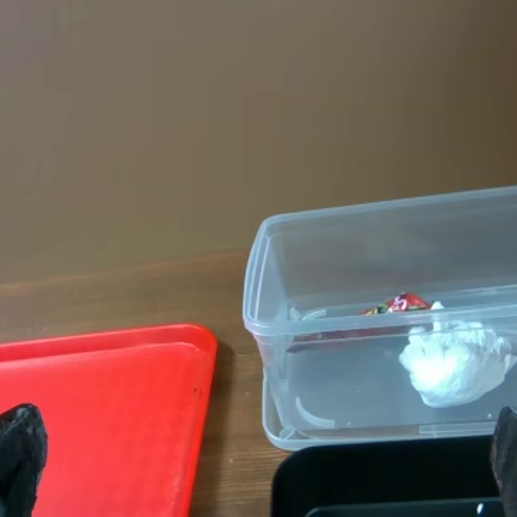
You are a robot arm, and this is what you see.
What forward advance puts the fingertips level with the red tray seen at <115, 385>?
25.7 centimetres
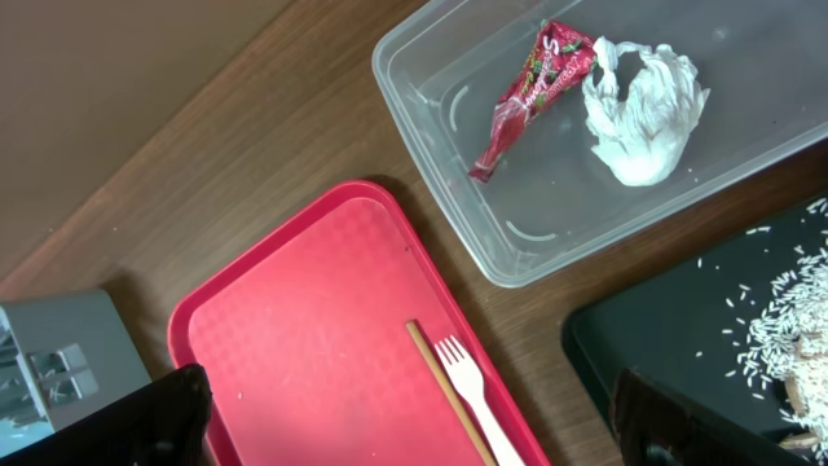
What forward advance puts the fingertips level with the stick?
22.9 centimetres
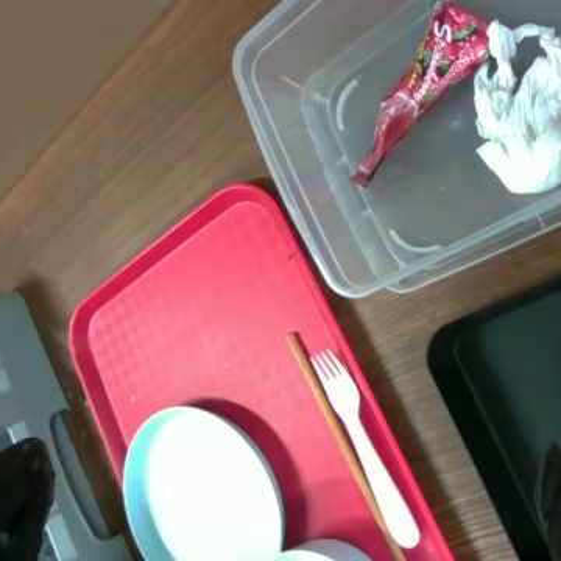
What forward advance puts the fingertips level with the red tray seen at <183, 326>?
35.1 centimetres
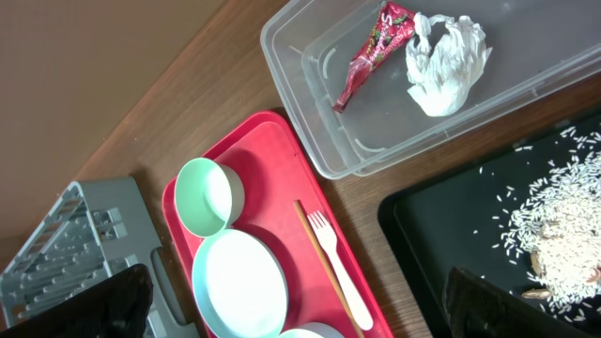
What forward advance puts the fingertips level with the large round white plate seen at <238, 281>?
28.9 centimetres
